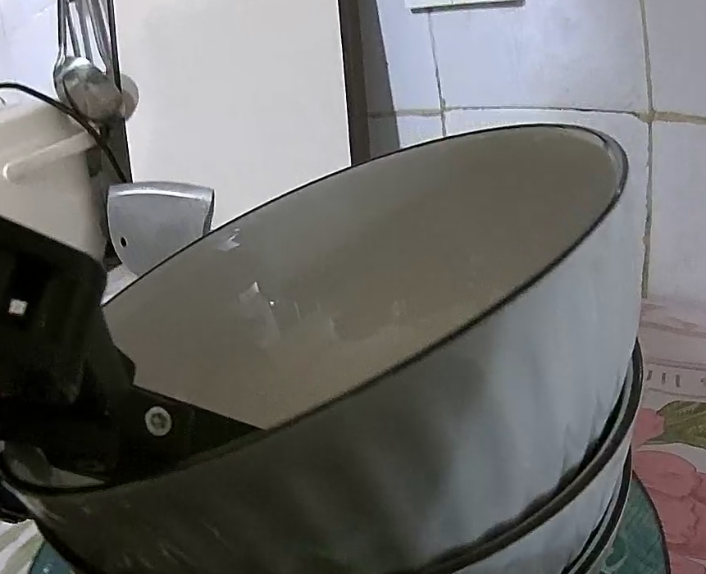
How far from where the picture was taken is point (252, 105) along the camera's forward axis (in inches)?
18.77

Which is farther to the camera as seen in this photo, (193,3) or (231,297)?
(193,3)

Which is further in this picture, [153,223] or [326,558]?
[153,223]

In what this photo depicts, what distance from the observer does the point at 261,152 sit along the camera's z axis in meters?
0.484

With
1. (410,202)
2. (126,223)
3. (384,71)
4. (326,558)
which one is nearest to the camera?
(326,558)

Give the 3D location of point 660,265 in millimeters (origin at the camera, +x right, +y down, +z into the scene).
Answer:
(211, -23, 388)

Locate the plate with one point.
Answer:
(646,544)

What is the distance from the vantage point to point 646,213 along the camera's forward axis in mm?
383

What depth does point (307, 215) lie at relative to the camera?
149 mm

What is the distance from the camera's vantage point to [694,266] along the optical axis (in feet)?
1.227

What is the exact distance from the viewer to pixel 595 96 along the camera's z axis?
373 millimetres

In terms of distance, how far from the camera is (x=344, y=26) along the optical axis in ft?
1.370

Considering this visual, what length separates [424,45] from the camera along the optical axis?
42.7 cm

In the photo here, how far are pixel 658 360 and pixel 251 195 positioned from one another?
33.4 cm

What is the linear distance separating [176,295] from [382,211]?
52 millimetres

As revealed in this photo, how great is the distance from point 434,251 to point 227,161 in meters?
0.400

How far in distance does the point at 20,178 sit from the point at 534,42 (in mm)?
449

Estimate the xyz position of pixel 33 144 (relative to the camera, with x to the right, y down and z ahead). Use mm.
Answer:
(-298, -149, 520)
